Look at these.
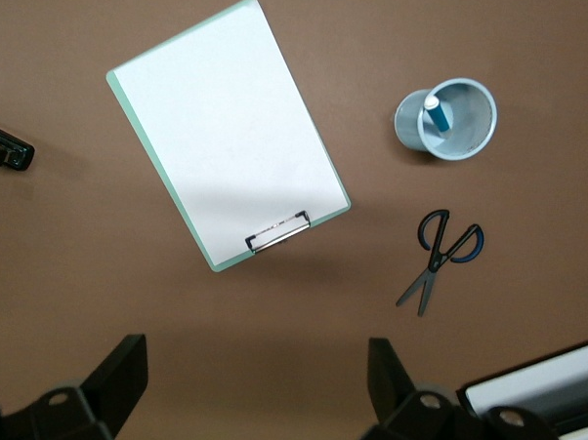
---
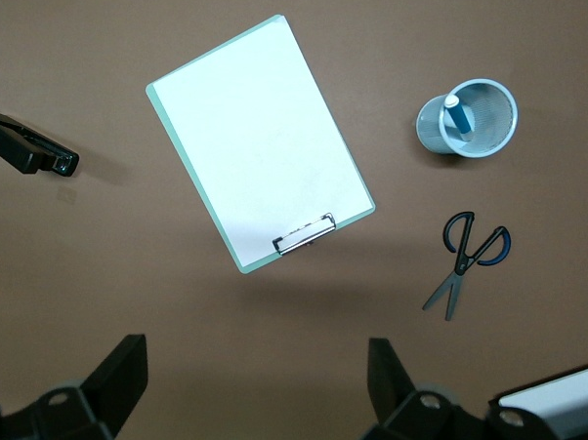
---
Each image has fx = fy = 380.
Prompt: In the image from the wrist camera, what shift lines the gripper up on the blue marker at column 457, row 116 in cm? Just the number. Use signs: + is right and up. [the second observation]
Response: [22.0, 13.7]

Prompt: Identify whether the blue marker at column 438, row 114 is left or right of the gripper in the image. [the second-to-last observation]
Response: right

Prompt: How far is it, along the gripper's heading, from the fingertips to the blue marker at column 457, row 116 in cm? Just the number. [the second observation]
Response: 30.3

